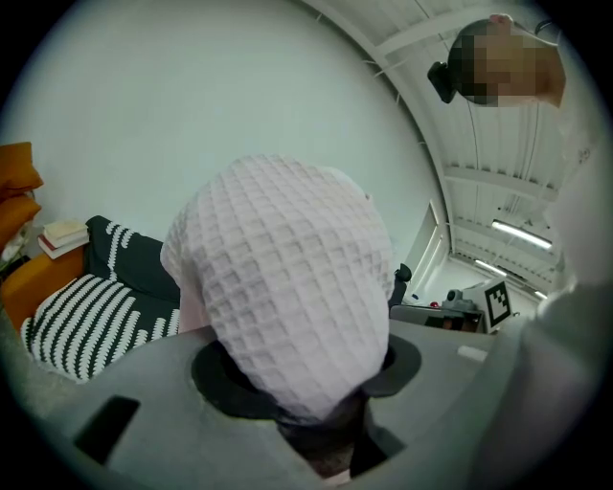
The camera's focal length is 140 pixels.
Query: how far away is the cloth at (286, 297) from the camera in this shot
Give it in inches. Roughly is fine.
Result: 2in.
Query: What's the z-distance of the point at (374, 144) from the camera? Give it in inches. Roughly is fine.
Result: 44in.
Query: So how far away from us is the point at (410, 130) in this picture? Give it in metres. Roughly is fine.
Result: 1.30m.
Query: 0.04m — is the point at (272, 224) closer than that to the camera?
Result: No.
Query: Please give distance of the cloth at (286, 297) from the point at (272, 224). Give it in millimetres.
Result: 33mm.
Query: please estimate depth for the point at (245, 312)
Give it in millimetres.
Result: 57mm.
